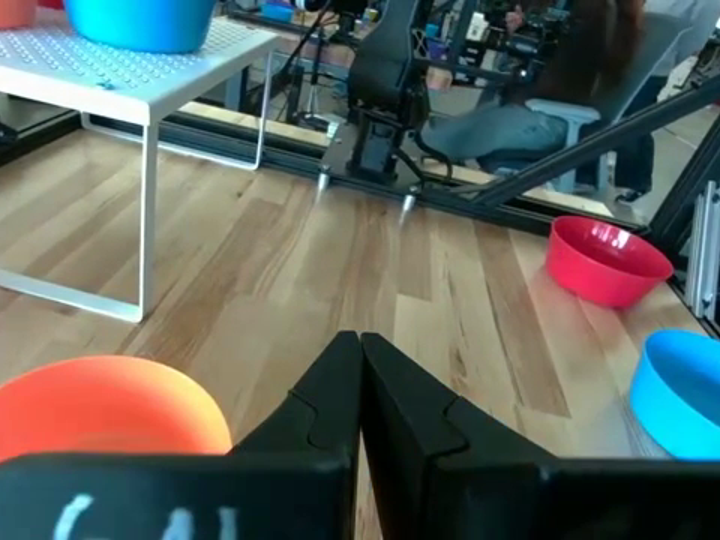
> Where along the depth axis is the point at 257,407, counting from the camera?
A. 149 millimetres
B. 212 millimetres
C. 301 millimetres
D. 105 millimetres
C
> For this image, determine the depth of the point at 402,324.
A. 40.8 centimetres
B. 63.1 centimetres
A
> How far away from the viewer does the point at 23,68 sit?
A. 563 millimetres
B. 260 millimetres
B
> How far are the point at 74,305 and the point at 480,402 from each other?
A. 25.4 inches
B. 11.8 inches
B
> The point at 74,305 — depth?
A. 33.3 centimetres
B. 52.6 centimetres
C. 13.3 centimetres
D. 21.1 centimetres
A
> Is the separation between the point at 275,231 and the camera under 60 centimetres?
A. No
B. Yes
B
